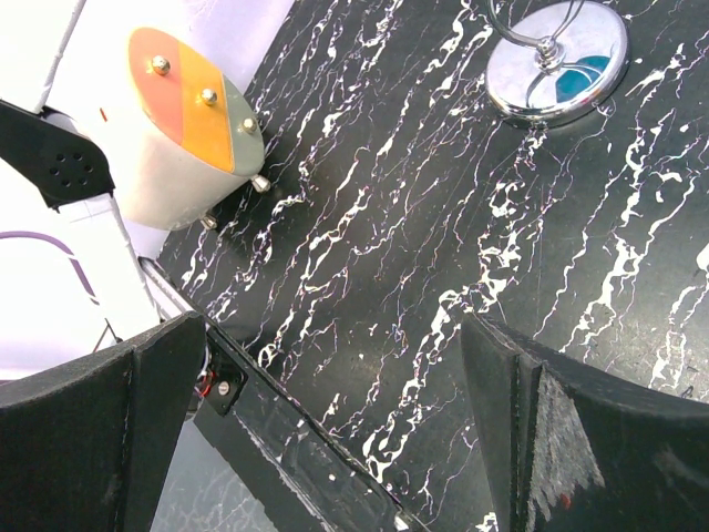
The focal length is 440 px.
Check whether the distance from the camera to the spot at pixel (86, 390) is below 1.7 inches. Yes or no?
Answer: No.
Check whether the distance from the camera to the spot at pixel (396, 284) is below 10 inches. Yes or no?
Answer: No.
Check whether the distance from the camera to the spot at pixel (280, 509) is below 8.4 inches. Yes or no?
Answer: No.
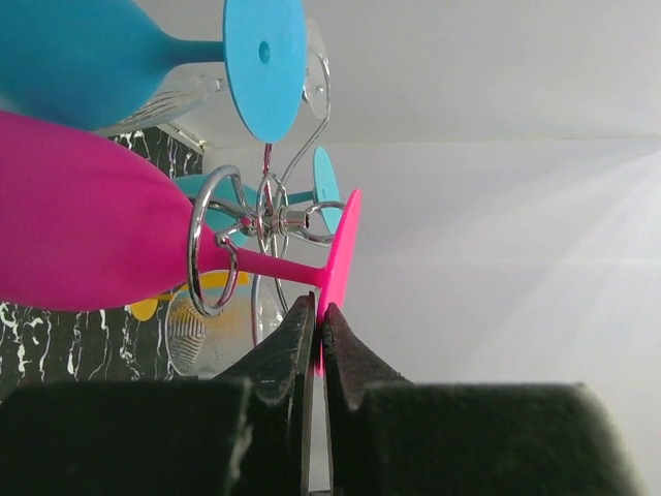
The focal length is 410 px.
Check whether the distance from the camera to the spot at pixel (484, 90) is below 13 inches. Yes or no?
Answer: No.
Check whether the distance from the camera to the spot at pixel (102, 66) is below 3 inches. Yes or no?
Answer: No.
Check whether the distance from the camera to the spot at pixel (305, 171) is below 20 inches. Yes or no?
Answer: No.
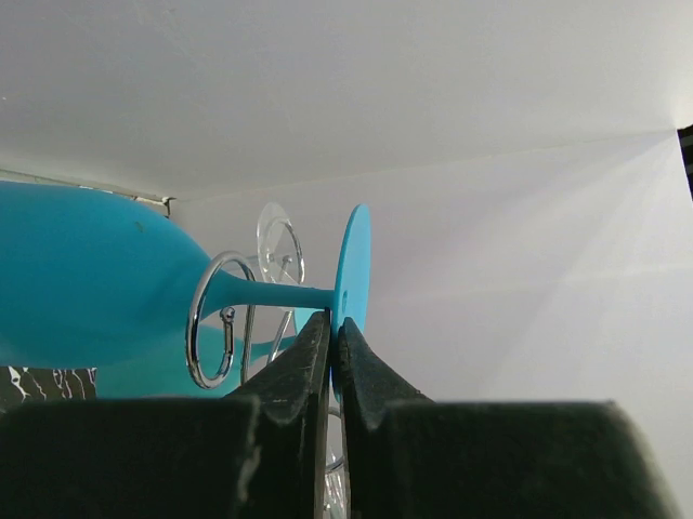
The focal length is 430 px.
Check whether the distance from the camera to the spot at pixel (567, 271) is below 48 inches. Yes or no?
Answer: Yes.
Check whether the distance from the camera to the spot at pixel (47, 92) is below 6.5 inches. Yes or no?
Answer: No.
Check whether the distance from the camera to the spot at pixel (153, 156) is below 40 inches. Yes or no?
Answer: Yes.
